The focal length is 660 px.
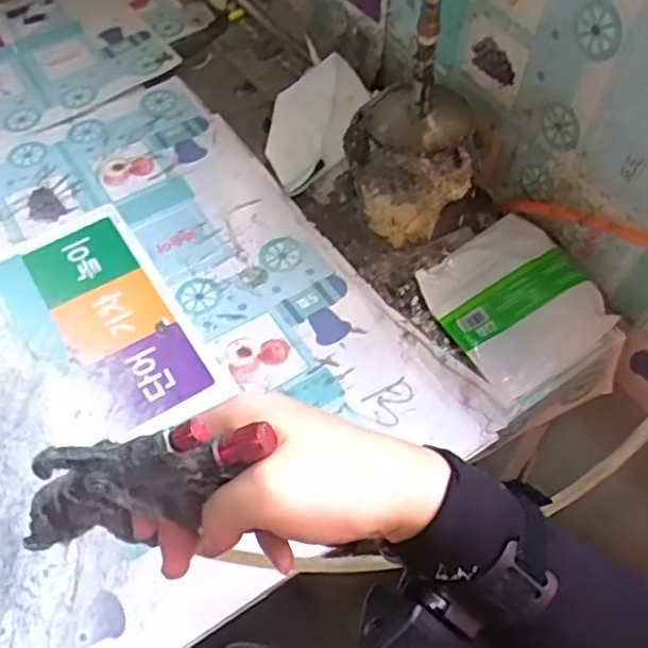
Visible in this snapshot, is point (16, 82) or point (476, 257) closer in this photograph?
point (476, 257)

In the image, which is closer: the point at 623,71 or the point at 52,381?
the point at 623,71

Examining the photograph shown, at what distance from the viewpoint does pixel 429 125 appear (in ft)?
1.69

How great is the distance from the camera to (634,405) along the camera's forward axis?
0.61m

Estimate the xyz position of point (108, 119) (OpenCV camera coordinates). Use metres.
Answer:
(-0.232, -0.221, 0.717)

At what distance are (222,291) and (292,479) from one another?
1.066 feet

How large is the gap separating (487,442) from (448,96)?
10.84 inches

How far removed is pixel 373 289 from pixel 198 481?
1.030 ft

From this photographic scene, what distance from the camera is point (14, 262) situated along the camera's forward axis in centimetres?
60.4

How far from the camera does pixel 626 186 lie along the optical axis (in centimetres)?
50.4

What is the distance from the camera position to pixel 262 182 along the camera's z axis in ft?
2.15

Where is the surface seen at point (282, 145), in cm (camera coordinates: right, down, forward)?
(-4.2, -17.8, 66.0)

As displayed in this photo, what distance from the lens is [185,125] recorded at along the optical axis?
70.7 cm

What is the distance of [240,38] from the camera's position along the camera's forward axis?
2.650ft

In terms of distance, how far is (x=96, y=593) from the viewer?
1.438 feet

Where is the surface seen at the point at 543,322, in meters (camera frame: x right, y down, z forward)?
(0.178, -0.001, 0.540)

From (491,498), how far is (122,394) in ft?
1.06

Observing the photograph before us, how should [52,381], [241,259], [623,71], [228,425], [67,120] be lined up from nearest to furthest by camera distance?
[228,425] < [623,71] < [52,381] < [241,259] < [67,120]

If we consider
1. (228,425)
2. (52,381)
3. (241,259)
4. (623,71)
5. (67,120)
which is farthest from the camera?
(67,120)

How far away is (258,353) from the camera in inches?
21.50

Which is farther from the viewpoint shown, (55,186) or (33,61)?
(33,61)

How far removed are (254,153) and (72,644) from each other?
0.47 m

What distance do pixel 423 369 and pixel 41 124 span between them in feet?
1.63
